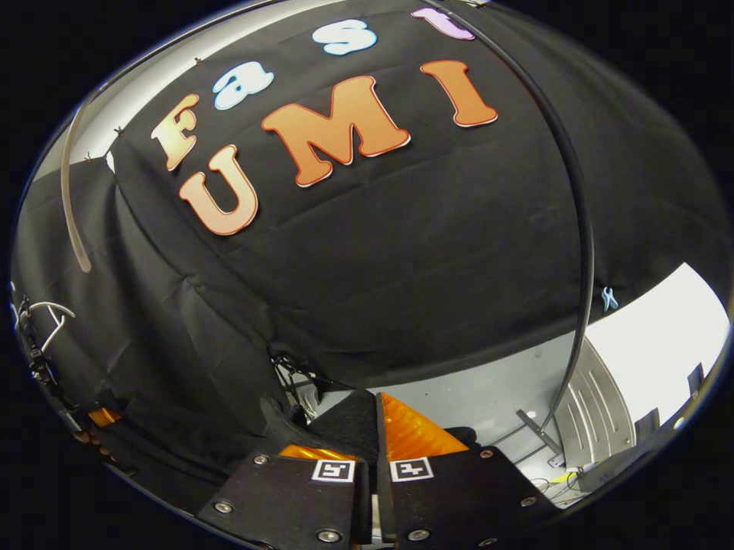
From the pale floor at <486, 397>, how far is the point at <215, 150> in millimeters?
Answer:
1624 mm
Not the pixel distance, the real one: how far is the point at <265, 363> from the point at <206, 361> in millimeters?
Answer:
315 mm
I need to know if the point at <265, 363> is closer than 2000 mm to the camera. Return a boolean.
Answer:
true
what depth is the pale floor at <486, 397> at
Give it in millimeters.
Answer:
909 mm
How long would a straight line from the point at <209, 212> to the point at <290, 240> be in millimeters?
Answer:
361 mm
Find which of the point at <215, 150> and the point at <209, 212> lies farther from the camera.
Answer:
the point at <209, 212>
